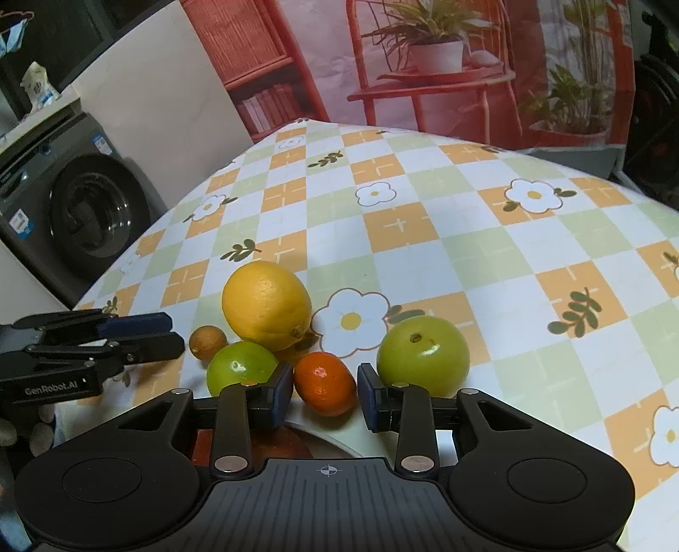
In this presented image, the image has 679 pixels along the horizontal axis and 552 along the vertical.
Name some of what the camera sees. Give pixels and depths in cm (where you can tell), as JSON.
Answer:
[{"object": "small orange tangerine", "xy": [325, 383], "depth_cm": 14.0}, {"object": "washing machine", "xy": [85, 217], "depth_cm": 98.7}, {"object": "lemon", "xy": [267, 305], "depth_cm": 18.6}, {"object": "plate", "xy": [327, 435]}]

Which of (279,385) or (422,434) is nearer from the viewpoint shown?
(422,434)

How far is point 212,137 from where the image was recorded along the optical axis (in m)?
1.033

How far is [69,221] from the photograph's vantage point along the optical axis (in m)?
0.856

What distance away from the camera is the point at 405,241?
249 mm

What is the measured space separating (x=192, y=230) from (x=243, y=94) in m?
0.505

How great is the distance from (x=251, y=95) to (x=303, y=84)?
0.444 ft

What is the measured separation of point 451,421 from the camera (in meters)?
0.084

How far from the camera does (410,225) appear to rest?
0.258 m

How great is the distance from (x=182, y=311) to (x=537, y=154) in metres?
1.016

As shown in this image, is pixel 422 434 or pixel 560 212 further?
pixel 560 212

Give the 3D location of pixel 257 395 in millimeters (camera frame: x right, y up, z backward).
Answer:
(-23, -34, -106)

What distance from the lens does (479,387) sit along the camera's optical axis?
0.157 meters

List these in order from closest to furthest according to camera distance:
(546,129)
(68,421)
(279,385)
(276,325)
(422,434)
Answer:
(422,434)
(279,385)
(276,325)
(68,421)
(546,129)

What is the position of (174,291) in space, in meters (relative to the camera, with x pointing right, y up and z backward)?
(-0.160, 0.005, -0.312)

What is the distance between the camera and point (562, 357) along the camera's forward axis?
146 millimetres

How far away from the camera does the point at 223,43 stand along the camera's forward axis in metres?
0.547

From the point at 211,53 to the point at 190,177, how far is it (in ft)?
2.157
